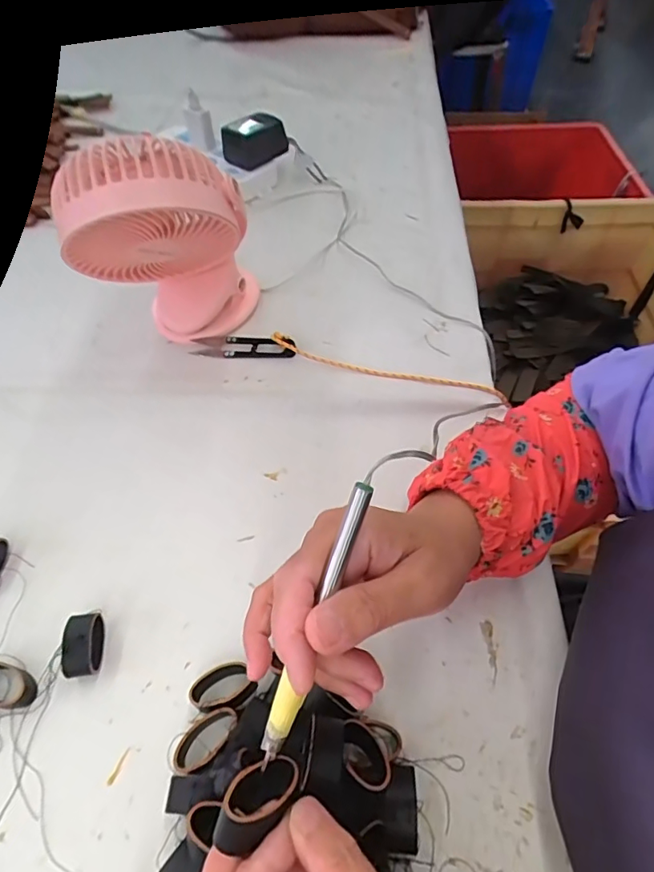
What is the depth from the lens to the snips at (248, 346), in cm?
47.5
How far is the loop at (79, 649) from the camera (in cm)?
32.4
